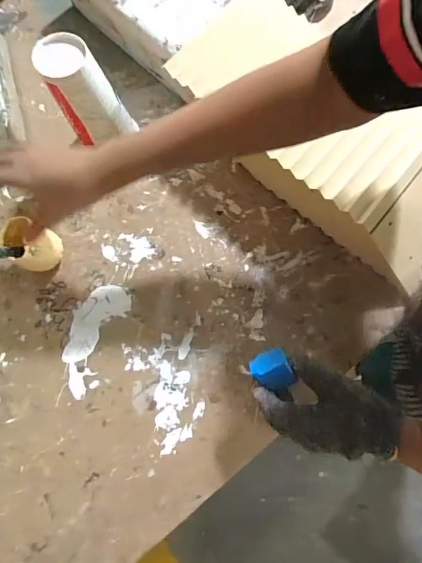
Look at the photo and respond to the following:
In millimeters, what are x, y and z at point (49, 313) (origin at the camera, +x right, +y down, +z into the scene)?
(-213, 42, 604)

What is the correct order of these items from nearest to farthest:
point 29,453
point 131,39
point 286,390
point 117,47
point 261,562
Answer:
1. point 286,390
2. point 29,453
3. point 131,39
4. point 117,47
5. point 261,562

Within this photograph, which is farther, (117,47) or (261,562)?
(261,562)

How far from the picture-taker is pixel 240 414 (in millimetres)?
534

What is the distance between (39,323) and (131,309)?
0.123 m

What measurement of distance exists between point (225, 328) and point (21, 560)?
1.150 ft

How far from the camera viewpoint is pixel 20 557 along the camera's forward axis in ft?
1.740

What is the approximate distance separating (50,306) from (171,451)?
25.5 centimetres

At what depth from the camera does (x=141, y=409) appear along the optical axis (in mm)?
549

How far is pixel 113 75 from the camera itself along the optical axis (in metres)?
0.691

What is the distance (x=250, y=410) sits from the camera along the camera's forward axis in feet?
1.753

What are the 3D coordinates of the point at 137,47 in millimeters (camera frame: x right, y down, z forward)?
(-106, -351, 628)

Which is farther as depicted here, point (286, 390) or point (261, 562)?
point (261, 562)

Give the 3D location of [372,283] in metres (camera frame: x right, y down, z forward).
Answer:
(0.225, 0.003, 0.544)

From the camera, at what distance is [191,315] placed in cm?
57.2

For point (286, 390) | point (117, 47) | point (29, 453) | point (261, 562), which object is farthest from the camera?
point (261, 562)

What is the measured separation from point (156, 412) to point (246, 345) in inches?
5.56

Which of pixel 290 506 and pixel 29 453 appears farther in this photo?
pixel 290 506

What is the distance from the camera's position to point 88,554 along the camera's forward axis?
52.3 centimetres

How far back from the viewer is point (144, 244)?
0.608 metres

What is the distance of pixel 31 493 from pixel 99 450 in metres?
0.090

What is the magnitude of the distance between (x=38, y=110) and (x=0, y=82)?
58 mm

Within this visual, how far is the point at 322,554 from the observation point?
121.0 cm
